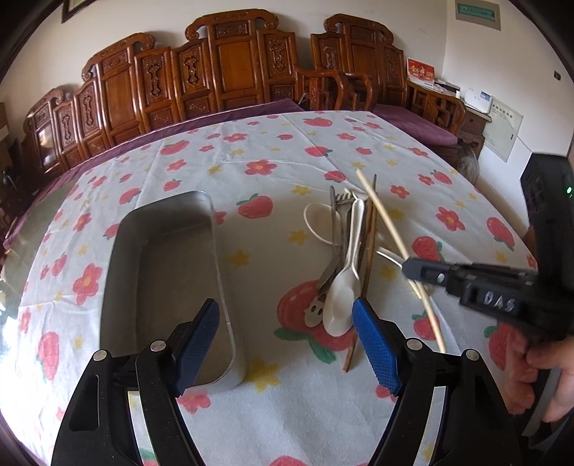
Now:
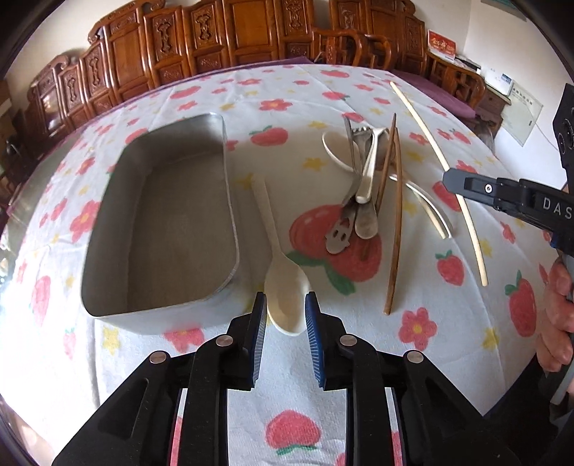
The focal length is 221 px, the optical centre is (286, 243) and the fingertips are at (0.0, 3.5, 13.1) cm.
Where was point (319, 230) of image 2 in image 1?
[303, 306]
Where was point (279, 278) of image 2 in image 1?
[269, 354]
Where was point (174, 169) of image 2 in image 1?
[169, 242]
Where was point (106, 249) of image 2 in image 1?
[116, 323]
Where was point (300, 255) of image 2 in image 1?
[287, 331]
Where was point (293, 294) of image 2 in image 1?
[282, 366]
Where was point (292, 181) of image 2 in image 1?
[277, 257]
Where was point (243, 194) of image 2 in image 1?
[234, 272]
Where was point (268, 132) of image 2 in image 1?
[254, 201]
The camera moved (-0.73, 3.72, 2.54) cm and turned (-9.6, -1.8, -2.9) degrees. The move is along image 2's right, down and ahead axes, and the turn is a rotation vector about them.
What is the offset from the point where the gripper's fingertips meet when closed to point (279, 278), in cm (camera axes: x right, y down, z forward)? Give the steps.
In image 1: (269, 354)
Lens distortion: too large to triangulate
Estimated depth ≈ 15.6 cm
Right of the camera = (x − centre x) × depth / focal length = (279 − 286) × 15.6 / 221 = -0.5 cm
Down from the camera = (y − centre y) × depth / focal length = (278 − 243) × 15.6 / 221 = 2.5 cm
From the fingertips = (right, down, depth) − fingertips = (-0.5, 2.5, 15.6) − (0.0, 3.5, 13.1) = (-0.5, -1.0, 2.5) cm
Would closing now pinch that exact spot? no
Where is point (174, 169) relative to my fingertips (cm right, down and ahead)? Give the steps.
In image 1: (169, 242)
Lens distortion: too large to triangulate
Estimated depth ≈ 23.1 cm
Right of the camera ≈ -13.5 cm
Down from the camera ≈ -9.0 cm
From the fingertips = (right, down, depth) − fingertips = (-13.5, -9.0, 23.1) − (0.0, 3.5, 13.1) = (-13.5, -12.5, 10.0) cm
Would closing now pinch that exact spot? no
